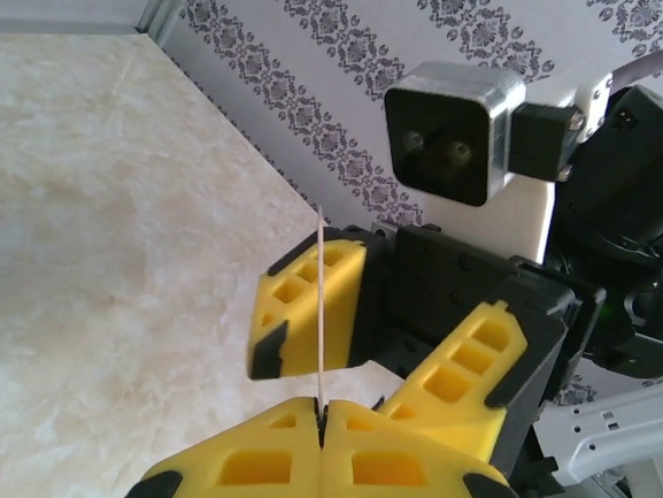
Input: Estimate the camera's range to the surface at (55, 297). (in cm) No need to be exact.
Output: 38
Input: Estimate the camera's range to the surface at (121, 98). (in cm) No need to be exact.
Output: 59
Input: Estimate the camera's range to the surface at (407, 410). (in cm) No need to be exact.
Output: 12
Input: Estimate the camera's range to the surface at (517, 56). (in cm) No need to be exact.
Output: 61
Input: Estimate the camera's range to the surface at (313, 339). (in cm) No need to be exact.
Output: 16
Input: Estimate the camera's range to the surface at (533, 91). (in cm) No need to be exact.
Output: 15
